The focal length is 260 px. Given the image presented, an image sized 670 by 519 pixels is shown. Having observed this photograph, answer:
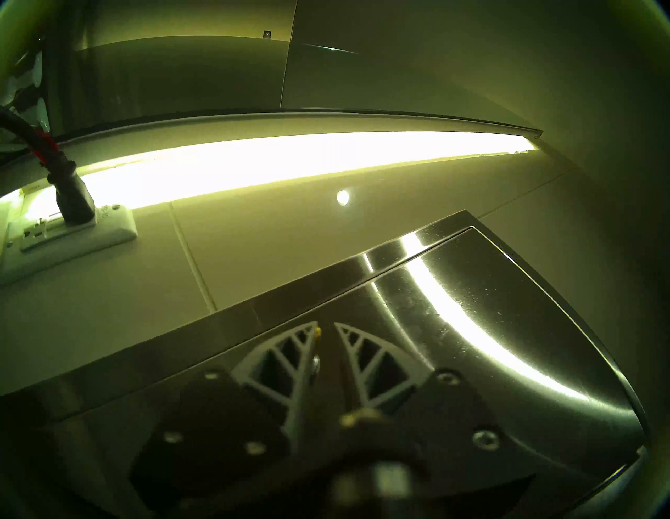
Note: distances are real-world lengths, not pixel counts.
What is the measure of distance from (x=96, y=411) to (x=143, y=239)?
0.394 ft

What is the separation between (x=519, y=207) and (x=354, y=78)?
36.6cm

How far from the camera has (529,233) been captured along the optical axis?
1.073 feet

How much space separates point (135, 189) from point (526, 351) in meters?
0.357

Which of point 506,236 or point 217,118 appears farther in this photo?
point 506,236

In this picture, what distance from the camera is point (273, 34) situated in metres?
0.773

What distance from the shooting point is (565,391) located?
0.527ft

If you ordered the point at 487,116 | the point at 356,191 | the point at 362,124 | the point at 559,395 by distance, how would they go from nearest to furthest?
the point at 559,395 < the point at 356,191 < the point at 362,124 < the point at 487,116

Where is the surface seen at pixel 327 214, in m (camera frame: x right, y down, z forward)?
(-0.003, -0.041, 0.244)

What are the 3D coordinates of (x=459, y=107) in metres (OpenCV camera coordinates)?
(0.289, -0.333, 0.519)

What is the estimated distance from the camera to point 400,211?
279 mm

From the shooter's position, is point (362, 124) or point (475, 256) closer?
point (475, 256)

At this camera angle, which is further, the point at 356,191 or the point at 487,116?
the point at 487,116

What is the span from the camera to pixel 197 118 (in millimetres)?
201

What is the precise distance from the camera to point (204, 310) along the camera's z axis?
0.495ft

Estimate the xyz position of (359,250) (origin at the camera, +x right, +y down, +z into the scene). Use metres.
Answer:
(0.025, -0.005, 0.219)

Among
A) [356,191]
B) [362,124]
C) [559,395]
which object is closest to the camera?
[559,395]

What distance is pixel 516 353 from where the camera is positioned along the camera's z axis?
0.584ft

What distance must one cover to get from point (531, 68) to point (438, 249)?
1.449 m

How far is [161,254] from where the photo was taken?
0.558 feet

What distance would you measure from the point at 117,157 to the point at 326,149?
0.223m

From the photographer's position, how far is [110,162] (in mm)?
184

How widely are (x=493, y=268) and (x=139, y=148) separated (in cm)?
34.3
